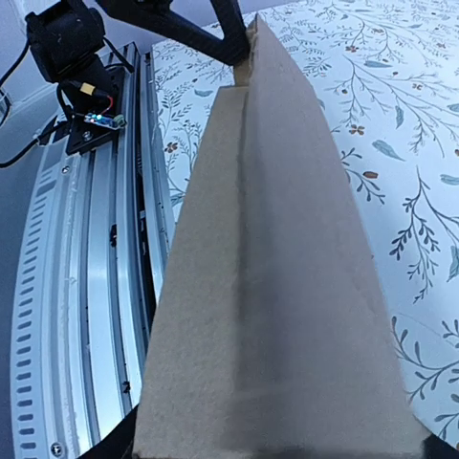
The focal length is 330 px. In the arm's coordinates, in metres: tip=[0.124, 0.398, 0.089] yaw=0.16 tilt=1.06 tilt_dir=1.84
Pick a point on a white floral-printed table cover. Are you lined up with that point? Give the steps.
White floral-printed table cover: pixel (442, 95)
Spot straight below the gripper: (293, 408)
Gap right in the picture ≈ 0.174 m
Gap up in the picture ≈ 0.259 m
Picture right, in the arm's axes = (cos(yaw), sin(yaw)) = (cos(0.16), sin(0.16)) = (0.987, 0.159)
Picture up, in the arm's axes = (-sin(yaw), cos(yaw)) = (-0.159, 0.987)
Move = gap right · picture right + gap up · picture up = 0.174 · (0.987, 0.159) + 0.259 · (-0.159, 0.987) = (0.131, 0.283) m
New position = tip + move = (0.124, 0.398) + (0.131, 0.283) = (0.255, 0.681) m
Length of the move = √(0.131² + 0.283²) = 0.312 m
Lined up (within 0.02 m)? 0.312 ≥ 0.02, so no
